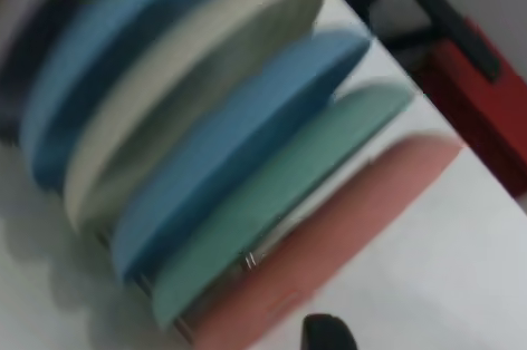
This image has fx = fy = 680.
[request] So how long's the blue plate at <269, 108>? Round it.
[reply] 16 cm
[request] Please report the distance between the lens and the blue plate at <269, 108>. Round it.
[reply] 30 cm
